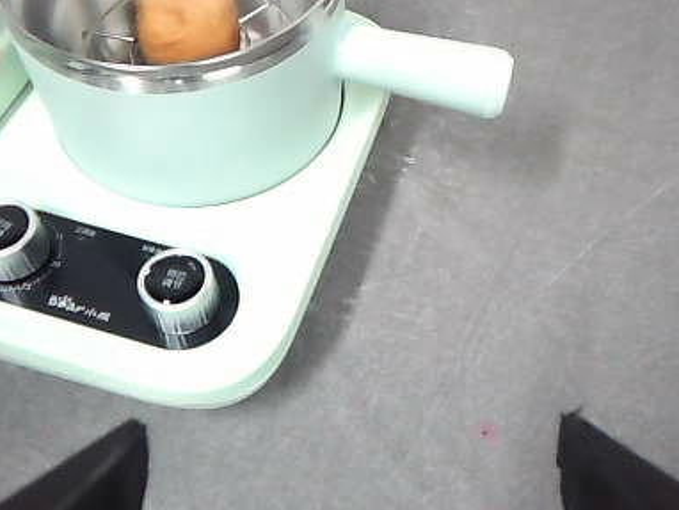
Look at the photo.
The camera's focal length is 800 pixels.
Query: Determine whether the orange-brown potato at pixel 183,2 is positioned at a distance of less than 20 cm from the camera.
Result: no
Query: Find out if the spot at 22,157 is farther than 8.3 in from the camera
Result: yes
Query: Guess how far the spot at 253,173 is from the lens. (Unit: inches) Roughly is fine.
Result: 15 in
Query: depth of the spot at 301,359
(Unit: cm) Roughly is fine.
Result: 41 cm
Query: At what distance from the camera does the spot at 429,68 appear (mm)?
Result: 366 mm
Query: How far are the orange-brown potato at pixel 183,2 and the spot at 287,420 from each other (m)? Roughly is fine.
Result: 0.20 m
